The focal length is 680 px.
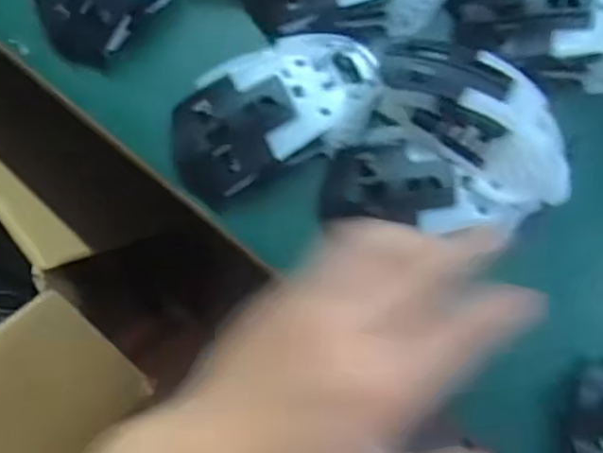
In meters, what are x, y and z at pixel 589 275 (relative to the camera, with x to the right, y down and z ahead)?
(0.175, 0.030, 0.419)

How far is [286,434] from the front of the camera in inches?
10.20

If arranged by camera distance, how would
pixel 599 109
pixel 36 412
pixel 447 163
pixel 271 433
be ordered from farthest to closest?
1. pixel 36 412
2. pixel 599 109
3. pixel 447 163
4. pixel 271 433

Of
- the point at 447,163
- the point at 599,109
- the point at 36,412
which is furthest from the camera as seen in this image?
the point at 36,412

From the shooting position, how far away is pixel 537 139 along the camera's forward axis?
341 mm

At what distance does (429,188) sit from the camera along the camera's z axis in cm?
34.6

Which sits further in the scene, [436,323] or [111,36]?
[111,36]

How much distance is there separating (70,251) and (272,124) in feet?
0.668

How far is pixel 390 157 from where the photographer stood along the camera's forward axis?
0.357 m

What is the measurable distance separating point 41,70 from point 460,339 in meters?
0.268

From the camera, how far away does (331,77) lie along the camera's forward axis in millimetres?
371

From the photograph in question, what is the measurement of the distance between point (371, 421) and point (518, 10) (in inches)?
9.32

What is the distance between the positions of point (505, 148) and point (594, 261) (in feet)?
0.422

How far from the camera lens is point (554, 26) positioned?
37.0cm

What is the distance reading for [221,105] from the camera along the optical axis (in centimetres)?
35.1

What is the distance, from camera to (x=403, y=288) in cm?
27.8

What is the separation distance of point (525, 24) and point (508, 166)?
0.289 ft

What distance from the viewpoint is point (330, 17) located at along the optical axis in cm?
37.4

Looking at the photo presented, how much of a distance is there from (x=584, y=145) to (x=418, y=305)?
0.655 ft

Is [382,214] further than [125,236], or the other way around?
[125,236]

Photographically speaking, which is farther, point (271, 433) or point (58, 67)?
point (58, 67)

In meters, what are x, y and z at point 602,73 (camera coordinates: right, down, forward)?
(0.164, -0.083, 0.383)

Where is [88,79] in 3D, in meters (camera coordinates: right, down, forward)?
(-0.119, -0.082, 0.384)
